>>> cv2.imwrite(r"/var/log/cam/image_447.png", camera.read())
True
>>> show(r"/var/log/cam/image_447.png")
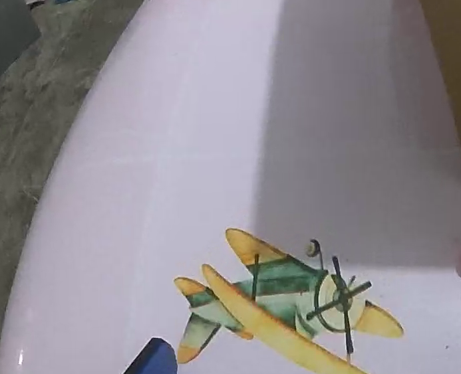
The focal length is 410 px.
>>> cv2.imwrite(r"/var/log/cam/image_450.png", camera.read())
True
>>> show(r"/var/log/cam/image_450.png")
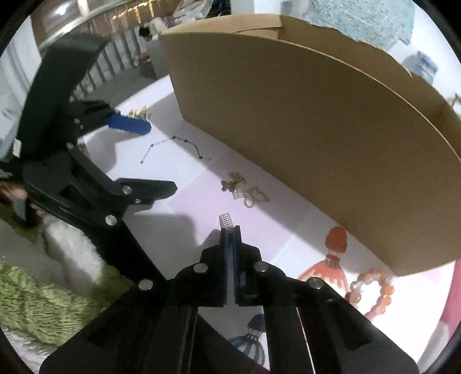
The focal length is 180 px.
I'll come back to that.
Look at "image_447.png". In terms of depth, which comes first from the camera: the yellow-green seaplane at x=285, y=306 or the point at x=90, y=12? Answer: yellow-green seaplane at x=285, y=306
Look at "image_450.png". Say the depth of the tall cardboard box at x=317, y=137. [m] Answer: 0.08
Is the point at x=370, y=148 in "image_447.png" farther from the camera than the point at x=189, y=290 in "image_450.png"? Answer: Yes
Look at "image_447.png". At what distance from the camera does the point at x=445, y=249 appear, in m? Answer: 0.11
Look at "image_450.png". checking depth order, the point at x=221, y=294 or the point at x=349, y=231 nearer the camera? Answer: point at x=221, y=294
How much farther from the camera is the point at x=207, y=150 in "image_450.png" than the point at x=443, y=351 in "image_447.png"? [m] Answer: 0.08
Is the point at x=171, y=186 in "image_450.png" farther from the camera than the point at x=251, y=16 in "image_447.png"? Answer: No
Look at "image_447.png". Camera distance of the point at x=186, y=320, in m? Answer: 0.12
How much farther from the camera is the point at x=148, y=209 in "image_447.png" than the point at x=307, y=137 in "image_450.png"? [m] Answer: 0.06
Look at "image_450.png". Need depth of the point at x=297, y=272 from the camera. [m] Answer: 0.11
